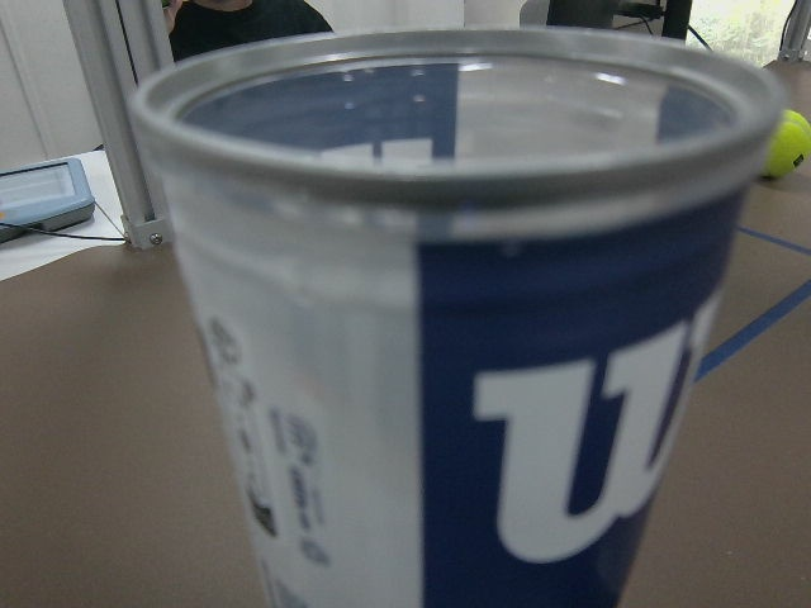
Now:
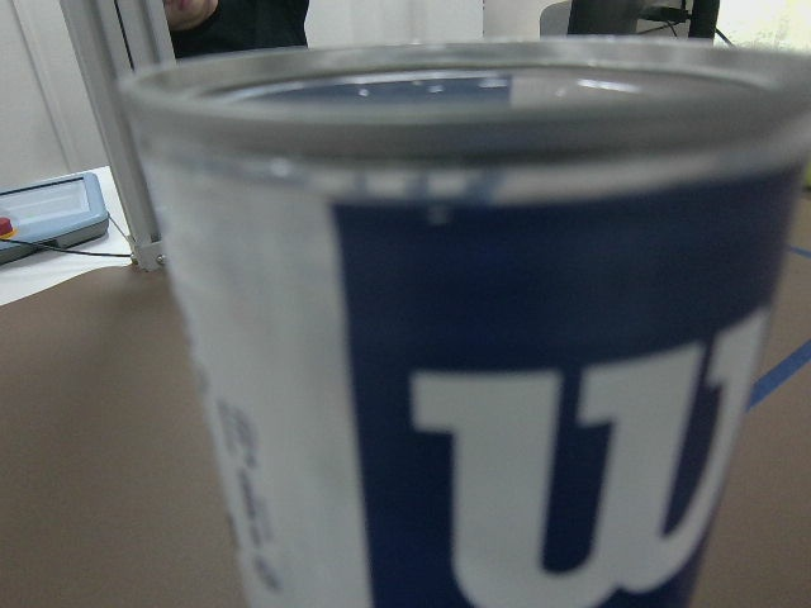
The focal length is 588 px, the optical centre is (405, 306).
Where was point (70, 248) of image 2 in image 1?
[57, 232]
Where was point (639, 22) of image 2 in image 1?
[616, 17]
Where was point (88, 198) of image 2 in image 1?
[73, 182]
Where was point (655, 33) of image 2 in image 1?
[633, 29]
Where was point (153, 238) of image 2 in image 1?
[147, 218]
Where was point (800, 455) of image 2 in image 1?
[748, 413]
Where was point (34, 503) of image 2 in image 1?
[42, 460]
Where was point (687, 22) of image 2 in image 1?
[661, 18]
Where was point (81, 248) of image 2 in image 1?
[68, 232]
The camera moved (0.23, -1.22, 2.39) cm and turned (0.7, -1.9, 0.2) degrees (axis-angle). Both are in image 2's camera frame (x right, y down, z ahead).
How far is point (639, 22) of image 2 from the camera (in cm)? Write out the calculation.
Match in image 1: (616, 17)
Lens distortion: small
With the camera's turn undone = (616, 17) rotated by (-0.7, 1.9, -0.2) degrees = (636, 22)
Parallax in x = 636 - 639 = -3 px, too small to triangulate
Depth by eye ~ 99.6 cm
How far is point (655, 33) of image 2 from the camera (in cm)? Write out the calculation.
Match in image 1: (633, 29)
Lens distortion: small
With the camera's turn undone = (633, 29) rotated by (-0.7, 1.9, -0.2) degrees = (653, 33)
Parallax in x = 653 - 655 = -2 px, too small to triangulate
Depth by eye ~ 102.5 cm
